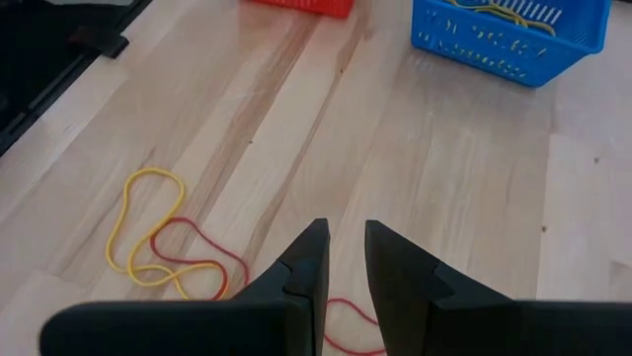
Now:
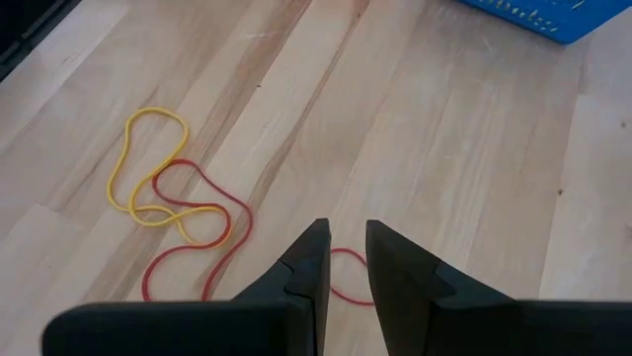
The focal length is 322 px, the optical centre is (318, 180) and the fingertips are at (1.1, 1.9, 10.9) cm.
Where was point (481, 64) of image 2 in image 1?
[458, 110]
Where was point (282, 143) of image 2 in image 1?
[275, 196]
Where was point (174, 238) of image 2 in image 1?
[173, 296]
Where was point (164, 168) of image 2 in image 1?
[162, 226]
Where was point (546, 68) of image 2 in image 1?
[519, 111]
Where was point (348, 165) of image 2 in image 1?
[339, 213]
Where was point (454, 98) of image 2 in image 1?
[436, 143]
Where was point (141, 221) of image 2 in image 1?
[139, 282]
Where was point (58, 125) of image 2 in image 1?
[61, 188]
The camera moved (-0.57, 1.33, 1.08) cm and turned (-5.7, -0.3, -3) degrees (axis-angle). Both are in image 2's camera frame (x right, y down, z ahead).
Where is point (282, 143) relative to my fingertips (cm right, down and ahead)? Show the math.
Match in image 1: (275, 196)
Lens distortion: small
Without the rotation = (275, 196) rotated by (5.7, 0.3, 3) degrees = (277, 162)
Parallax in y = 162 - 143 = 19 px
Pixels from centre = 162 - 180 = -18 px
Depth = (focal length × move down - pixels from centre × move ahead) / parallax = (322 × 1.33 - (-18) × 1.08) / 19 = (428.26 - (-19.44)) / 19 = 447.7 / 19 = 23.6 cm
Right of the camera = (x - centre x) × depth / focal length = (282 - 318) × 23.6 / 322 = -2.6 cm
Down from the camera = (y - centre y) × depth / focal length = (143 - 180) × 23.6 / 322 = -2.7 cm
Offset = (right, down, depth) - fingertips = (-2.6, -2.7, 23.6) - (1.1, 1.9, 10.9) = (-3.7, -4.6, 12.7) cm
Would the fingertips close on that exact spot? no
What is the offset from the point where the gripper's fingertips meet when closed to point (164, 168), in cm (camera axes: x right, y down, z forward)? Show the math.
Match in image 1: (162, 226)
Lens distortion: small
Without the rotation = (162, 226) rotated by (5.7, 0.3, 3) degrees = (164, 186)
Parallax in y = 186 - 168 = 18 px
Pixels from centre = 186 - 180 = 6 px
Depth = (focal length × move down - pixels from centre × move ahead) / parallax = (322 × 1.33 - 6 × 1.08) / 18 = (428.26 - 6.48) / 18 = 421.78 / 18 = 23.4 cm
Right of the camera = (x - centre x) × depth / focal length = (164 - 318) × 23.4 / 322 = -11.2 cm
Down from the camera = (y - centre y) × depth / focal length = (168 - 180) × 23.4 / 322 = -0.9 cm
Offset = (right, down, depth) - fingertips = (-11.2, -0.9, 23.4) - (1.1, 1.9, 10.9) = (-12.3, -2.8, 12.5) cm
Would the fingertips close on that exact spot? no
